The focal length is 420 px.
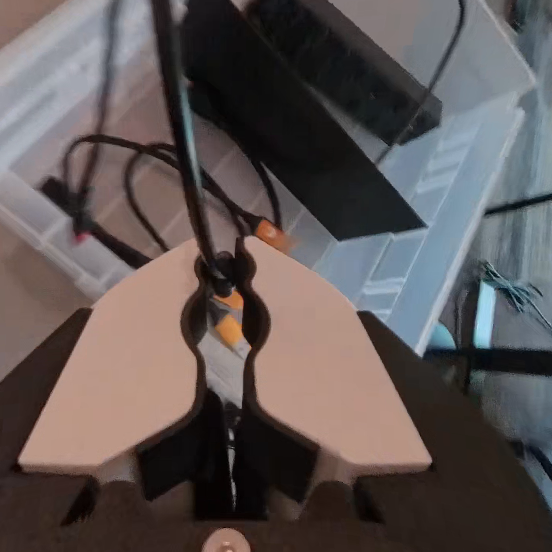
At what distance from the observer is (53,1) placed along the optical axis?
0.233 metres

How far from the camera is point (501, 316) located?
1.705 m

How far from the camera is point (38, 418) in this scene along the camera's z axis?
0.066m

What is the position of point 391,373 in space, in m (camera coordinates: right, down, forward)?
(0.021, 0.019, 0.084)

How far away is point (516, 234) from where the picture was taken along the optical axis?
1.826 m

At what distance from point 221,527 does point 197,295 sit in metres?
0.055

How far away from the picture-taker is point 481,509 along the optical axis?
0.207 ft

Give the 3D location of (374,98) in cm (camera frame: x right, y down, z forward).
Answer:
(7.2, -13.6, 32.6)

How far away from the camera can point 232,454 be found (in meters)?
0.195

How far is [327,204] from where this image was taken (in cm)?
30.2

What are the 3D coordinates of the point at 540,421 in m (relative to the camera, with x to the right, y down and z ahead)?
(0.997, 0.557, 1.756)

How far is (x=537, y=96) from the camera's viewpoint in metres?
2.040

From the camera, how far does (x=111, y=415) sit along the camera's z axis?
69 mm

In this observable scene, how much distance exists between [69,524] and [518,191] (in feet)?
6.917

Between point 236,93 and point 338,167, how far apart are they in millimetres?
80
